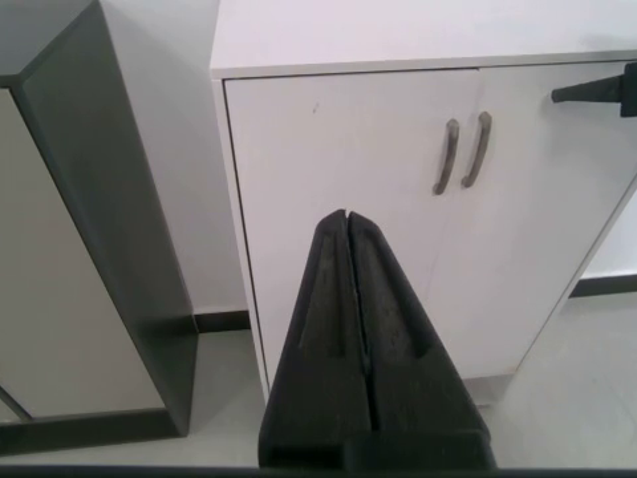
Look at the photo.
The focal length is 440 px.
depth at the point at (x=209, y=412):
91.5 centimeters
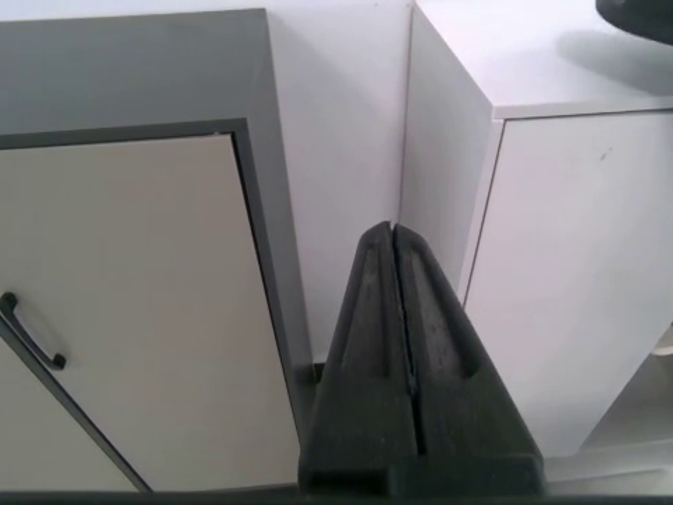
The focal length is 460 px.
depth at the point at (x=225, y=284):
40.4 centimeters
